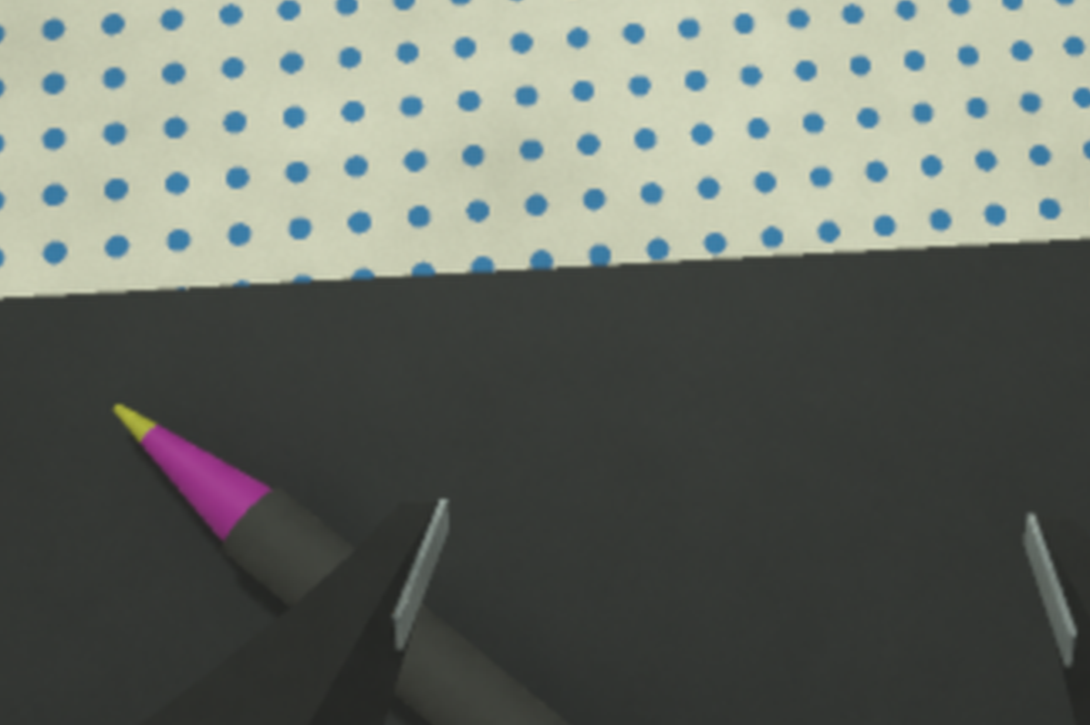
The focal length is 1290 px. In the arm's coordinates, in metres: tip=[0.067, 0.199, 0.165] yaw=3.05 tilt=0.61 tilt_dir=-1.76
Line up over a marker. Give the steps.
Marker: pixel (453, 686)
Going straight down, the gripper lands at: (703, 528)
Error right in the picture ≈ -0.043 m
Error up in the picture ≈ -0.028 m
Picture right, in the arm's axes = (cos(yaw), sin(yaw)) = (cos(3.05), sin(3.05)) = (-0.996, 0.091)
Picture up, in the arm's axes = (-sin(yaw), cos(yaw)) = (-0.091, -0.996)
Move = error right × picture right + error up × picture up = -0.043 × (-0.996, 0.091) + (-0.028) × (-0.091, -0.996) = (0.045, 0.024) m
New position = tip + move = (0.067, 0.199) + (0.045, 0.024) = (0.112, 0.223) m
Length of the move = √(0.045² + 0.024²) = 0.051 m
Lined up before the move (within 0.02 m)? 0.051 ≥ 0.02, so no
